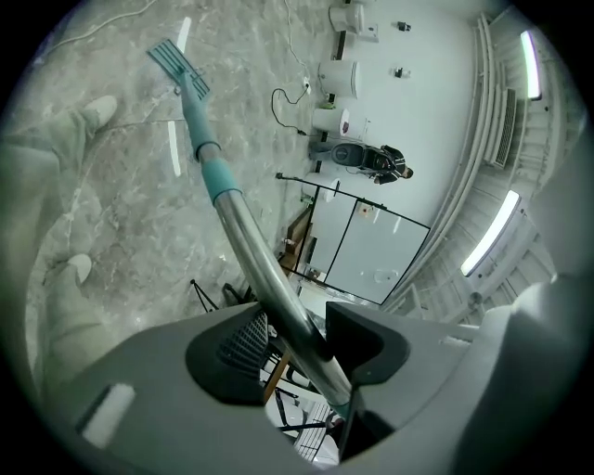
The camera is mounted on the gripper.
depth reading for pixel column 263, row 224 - 1.5 metres.
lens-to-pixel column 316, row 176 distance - 2.2 metres.
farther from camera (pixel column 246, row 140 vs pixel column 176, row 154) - Pixel column 246, row 140.
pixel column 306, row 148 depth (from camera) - 1.8 metres.
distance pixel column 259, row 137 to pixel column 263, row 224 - 0.8 metres.
